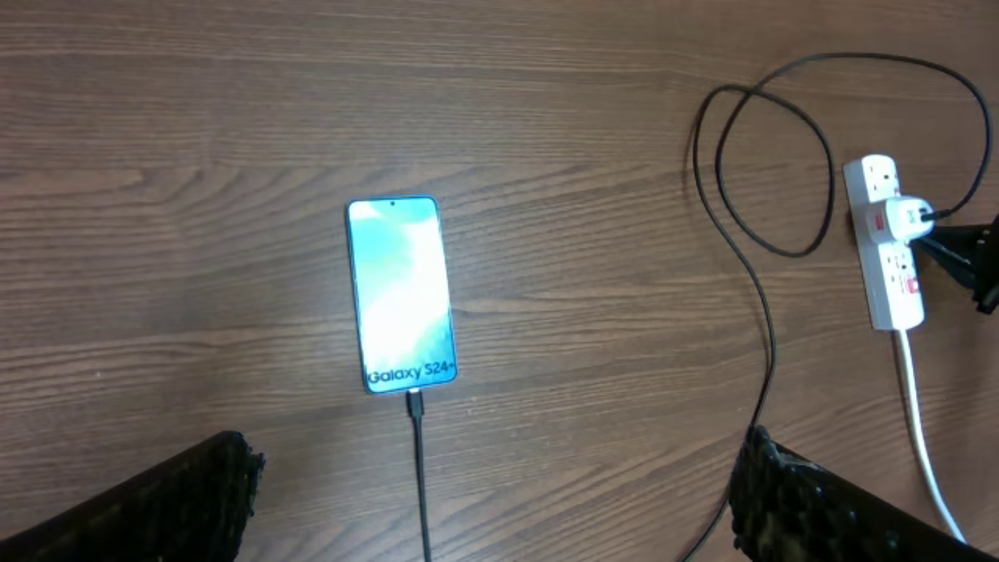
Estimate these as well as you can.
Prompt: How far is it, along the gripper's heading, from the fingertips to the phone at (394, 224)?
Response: 32.3 cm.

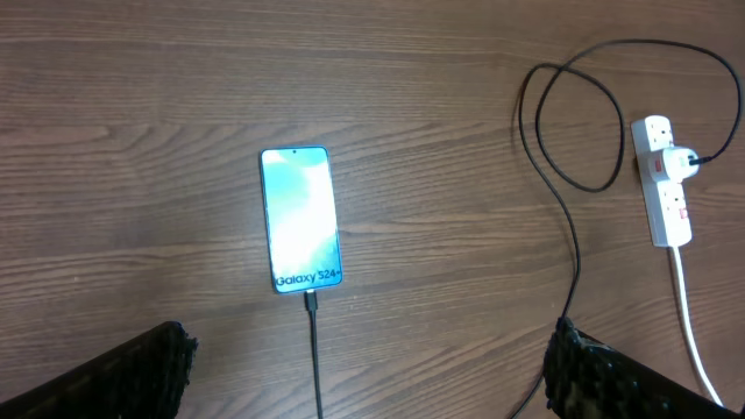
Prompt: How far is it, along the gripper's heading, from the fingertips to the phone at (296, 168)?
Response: 32.3 cm.

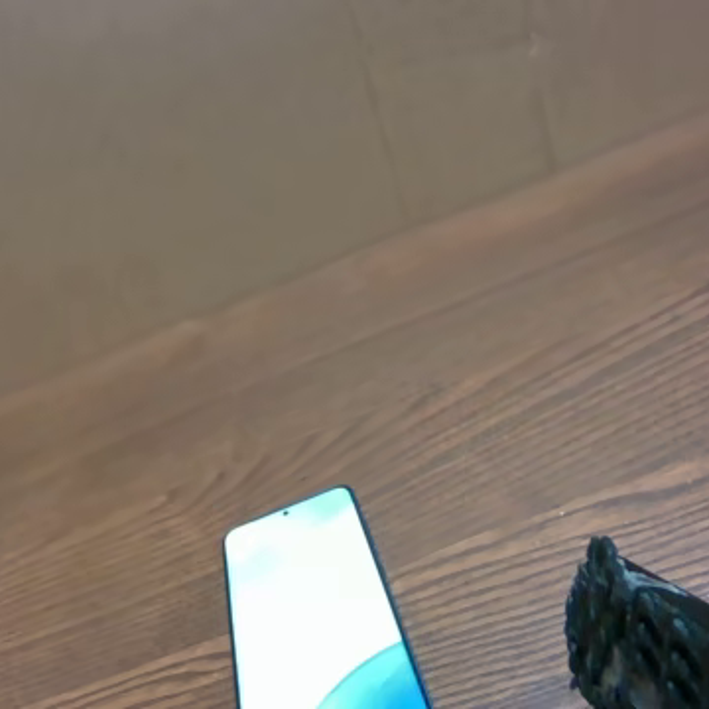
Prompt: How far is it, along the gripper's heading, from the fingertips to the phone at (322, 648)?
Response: 11.4 cm.

